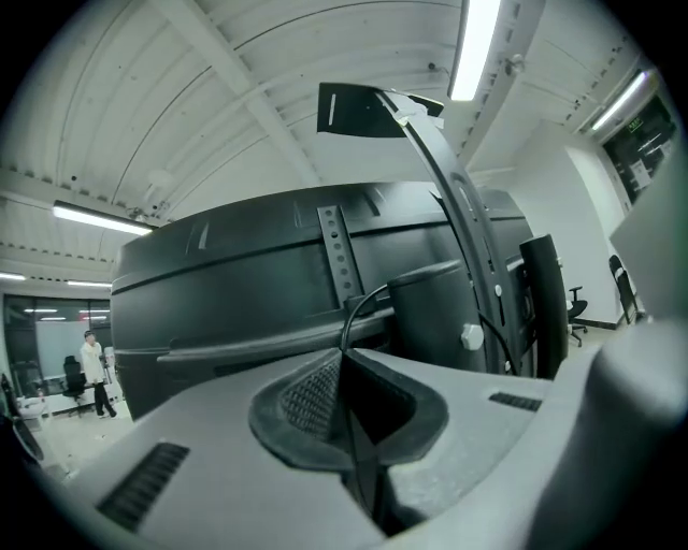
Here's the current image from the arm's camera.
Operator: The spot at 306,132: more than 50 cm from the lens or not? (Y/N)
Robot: Y
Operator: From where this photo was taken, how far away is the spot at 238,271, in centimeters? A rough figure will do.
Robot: Roughly 18 cm from the viewpoint.
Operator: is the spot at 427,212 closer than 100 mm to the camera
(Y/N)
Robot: N
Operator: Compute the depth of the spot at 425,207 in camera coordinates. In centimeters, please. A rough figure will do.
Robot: About 27 cm from the camera.
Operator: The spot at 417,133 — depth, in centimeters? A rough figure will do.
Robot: Depth: 16 cm.
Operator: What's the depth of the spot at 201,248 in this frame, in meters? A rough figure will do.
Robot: Its depth is about 0.19 m.
